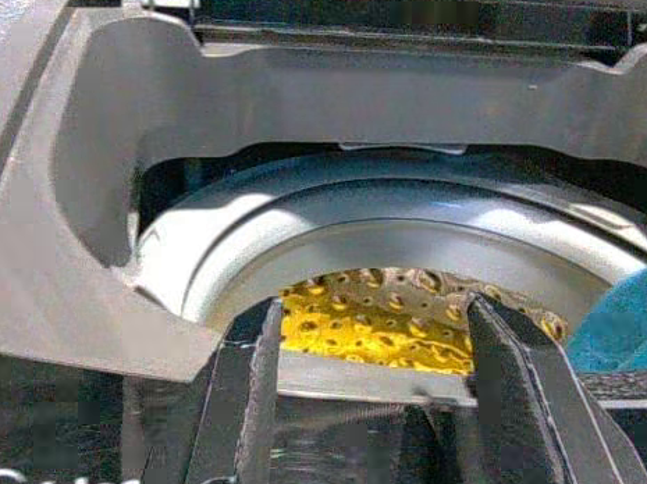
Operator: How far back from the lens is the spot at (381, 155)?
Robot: The spot at (381, 155) is at a depth of 46.7 centimeters.
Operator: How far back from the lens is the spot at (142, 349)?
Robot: The spot at (142, 349) is at a depth of 12.3 centimeters.
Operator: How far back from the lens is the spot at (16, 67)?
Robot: The spot at (16, 67) is at a depth of 22.6 centimeters.
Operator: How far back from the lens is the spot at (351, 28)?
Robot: The spot at (351, 28) is at a depth of 36.6 centimeters.
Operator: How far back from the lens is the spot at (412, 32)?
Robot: The spot at (412, 32) is at a depth of 37.7 centimeters.
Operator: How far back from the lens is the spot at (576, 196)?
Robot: The spot at (576, 196) is at a depth of 47.7 centimeters.
